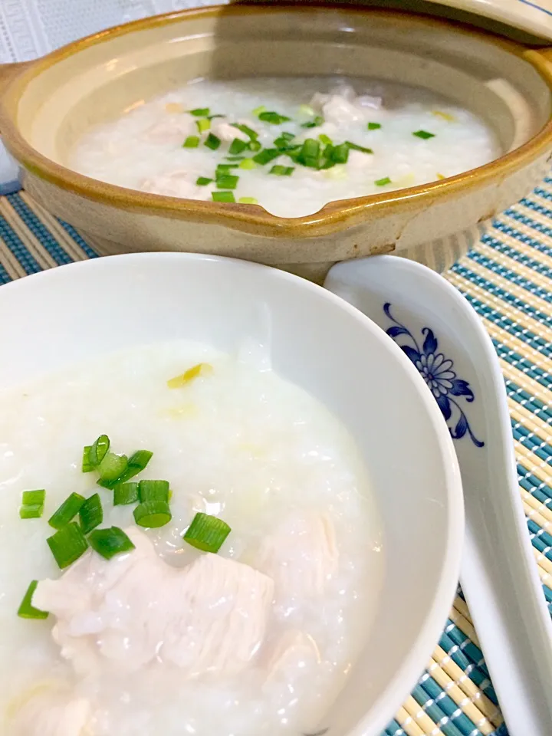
Operator: What's the biggest dimension of the chopped green onion at (x=129, y=468), in centimetres?
Robot: 1.3 centimeters
Operator: For this image, determine the depth of the chopped green onion at (x=129, y=468).
A) 9.3 centimeters
B) 42.8 centimeters
C) 20.0 centimeters
Robot: C
Operator: Need depth of the sliced chicken piece at (x=157, y=610) from the camera.
A) 6.1 centimeters
B) 10.3 centimeters
C) 29.1 centimeters
D) 17.3 centimeters
Robot: D
Operator: Check the length of the sliced chicken piece at (x=157, y=610).
A) 4.5 centimeters
B) 7.3 centimeters
Robot: A
